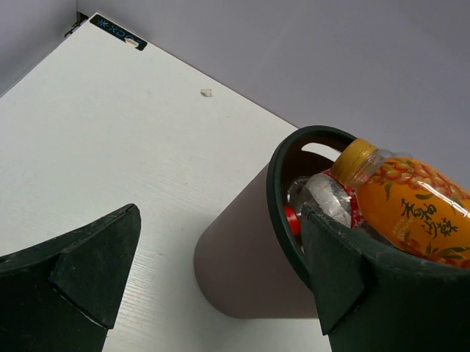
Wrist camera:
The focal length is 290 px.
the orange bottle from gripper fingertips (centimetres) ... 14.1
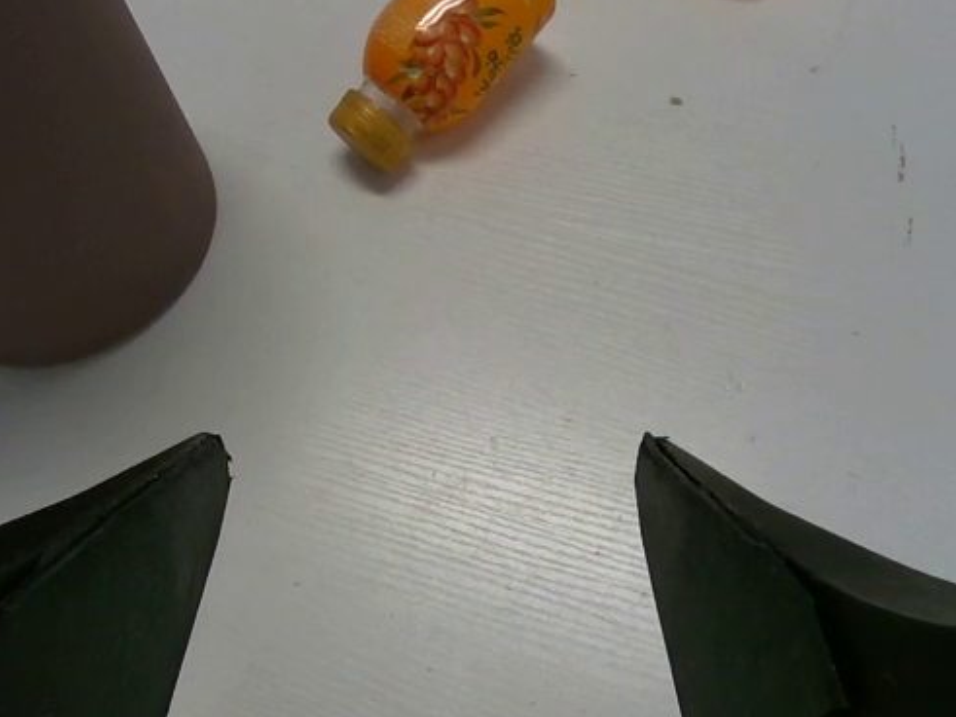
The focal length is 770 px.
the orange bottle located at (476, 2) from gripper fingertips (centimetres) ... 26.7
